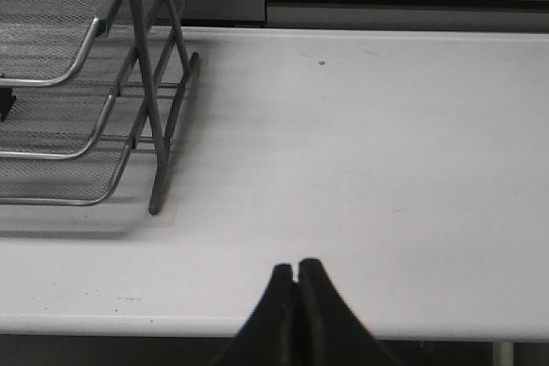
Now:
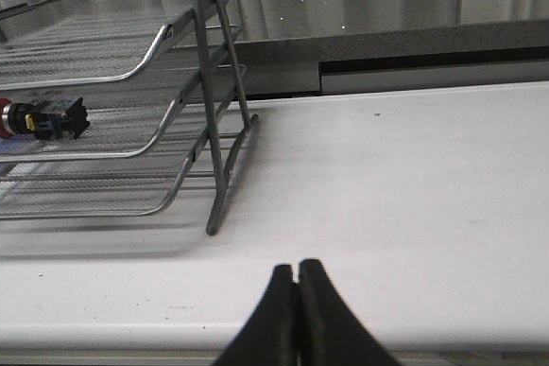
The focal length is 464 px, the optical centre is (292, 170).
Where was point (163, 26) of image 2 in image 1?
[95, 17]
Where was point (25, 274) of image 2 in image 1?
out of view
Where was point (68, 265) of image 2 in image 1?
[10, 244]
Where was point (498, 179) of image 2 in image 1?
[425, 158]
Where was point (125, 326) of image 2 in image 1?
[76, 318]
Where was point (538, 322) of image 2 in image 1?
[435, 319]
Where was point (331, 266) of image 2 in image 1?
[268, 255]
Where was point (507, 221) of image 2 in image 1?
[426, 210]
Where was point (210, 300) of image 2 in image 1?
[156, 291]
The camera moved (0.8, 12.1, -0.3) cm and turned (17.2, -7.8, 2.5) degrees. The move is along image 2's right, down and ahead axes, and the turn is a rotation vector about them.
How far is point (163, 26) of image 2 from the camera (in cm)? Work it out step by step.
Match in image 1: (95, 17)
Lens distortion: small
With the camera's turn undone = (95, 17) rotated by (-17.2, 7.8, -2.5) degrees = (171, 172)
Parallax in y = 172 - 26 = 146 px
Pixels from centre = 172 - 170 = 2 px
Depth = (focal length × move down - pixels from centre × move ahead) / parallax = (464 × 12.1 - 2 × (-0.3)) / 146 = (5614.4 - (-0.6)) / 146 = 5615 / 146 = 38.5 cm
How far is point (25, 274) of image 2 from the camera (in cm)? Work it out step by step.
Match in image 1: out of view, so can't triangulate
Estimated depth ≈ 41.9 cm
